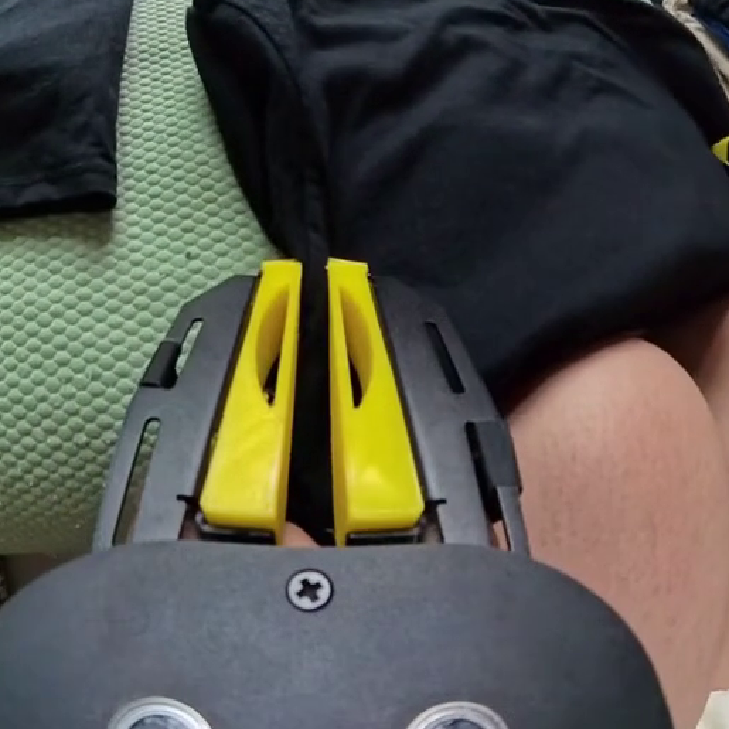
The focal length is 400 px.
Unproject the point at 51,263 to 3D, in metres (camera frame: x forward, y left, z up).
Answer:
(0.151, 0.152, 0.043)

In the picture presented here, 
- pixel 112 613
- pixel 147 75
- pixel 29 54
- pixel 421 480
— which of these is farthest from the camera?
pixel 147 75

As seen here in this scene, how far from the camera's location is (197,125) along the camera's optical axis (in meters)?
0.181

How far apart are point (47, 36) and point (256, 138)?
0.154m

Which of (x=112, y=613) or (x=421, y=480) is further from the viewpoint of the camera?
(x=421, y=480)

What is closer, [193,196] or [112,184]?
[112,184]

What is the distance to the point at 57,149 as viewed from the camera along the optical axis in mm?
140

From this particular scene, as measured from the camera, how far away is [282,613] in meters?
0.051

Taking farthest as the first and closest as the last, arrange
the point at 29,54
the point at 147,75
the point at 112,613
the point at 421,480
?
the point at 147,75, the point at 29,54, the point at 421,480, the point at 112,613

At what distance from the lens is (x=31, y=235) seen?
14.8 centimetres

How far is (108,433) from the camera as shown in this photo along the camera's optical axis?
0.156 m

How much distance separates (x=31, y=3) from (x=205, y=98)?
0.540 ft

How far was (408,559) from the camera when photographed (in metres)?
0.058

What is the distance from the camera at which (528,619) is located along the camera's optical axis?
0.053 m

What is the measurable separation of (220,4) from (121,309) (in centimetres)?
18.5

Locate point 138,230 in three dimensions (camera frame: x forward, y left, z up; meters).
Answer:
(0.169, 0.113, 0.064)

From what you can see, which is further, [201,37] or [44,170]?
[201,37]

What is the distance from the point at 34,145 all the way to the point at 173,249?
0.099 metres

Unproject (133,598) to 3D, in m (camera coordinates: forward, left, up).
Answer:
(0.047, 0.032, -0.036)

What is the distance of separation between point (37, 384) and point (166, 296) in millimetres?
76

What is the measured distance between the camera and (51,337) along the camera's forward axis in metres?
0.148

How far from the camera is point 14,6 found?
0.403ft

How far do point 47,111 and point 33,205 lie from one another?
5.3 cm
